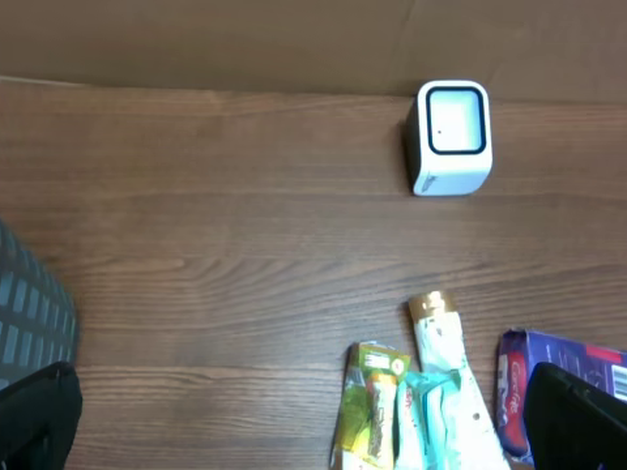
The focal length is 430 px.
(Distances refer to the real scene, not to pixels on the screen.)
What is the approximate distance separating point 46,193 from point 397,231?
0.445 m

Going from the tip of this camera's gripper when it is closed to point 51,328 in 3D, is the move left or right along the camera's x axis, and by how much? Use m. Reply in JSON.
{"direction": "left", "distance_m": 0.238}

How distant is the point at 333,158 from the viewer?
1.880 feet

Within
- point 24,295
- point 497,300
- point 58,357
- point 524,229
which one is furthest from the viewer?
point 524,229

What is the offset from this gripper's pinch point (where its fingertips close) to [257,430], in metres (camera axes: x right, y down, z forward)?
(-0.053, 0.170, 0.342)

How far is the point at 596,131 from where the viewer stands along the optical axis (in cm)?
63.1

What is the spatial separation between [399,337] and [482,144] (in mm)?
253

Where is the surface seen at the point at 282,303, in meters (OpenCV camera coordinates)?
(-0.036, 0.079, 0.491)

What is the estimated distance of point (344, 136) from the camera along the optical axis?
589 millimetres

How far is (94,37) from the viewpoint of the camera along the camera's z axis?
0.540m

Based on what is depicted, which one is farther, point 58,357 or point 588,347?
point 588,347

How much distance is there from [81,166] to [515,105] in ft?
2.021

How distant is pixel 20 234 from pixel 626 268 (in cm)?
75.4

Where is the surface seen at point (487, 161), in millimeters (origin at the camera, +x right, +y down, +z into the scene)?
(210, -89, 519)

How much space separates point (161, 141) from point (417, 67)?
363 mm

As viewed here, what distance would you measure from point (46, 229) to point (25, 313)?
0.689 ft

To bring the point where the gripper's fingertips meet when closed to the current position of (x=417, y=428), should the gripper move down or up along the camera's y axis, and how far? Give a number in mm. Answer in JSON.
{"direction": "down", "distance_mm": 158}

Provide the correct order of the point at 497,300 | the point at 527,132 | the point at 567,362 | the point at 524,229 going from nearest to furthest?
the point at 567,362
the point at 497,300
the point at 524,229
the point at 527,132

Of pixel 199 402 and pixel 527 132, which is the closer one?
pixel 199 402

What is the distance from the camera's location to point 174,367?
45.3 cm

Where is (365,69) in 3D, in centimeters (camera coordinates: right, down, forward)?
(7.1, -23.0, 59.1)

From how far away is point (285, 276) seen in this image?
1.654 feet

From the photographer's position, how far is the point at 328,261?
516 millimetres

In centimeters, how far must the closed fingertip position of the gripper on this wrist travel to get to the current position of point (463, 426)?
37.8

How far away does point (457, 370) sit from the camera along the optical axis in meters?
0.438

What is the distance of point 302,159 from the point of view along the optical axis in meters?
0.568

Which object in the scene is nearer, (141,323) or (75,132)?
(141,323)
